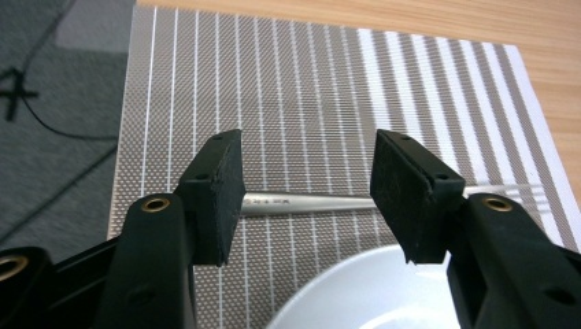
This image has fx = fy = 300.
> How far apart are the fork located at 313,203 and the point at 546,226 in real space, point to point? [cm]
16.6 centimeters
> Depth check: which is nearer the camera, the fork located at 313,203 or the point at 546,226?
the fork located at 313,203
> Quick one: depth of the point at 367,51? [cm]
21.8 centimeters
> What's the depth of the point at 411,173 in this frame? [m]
0.085 meters
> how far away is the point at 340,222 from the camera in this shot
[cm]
17.3 centimeters
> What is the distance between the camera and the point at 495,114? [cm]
22.5 centimeters
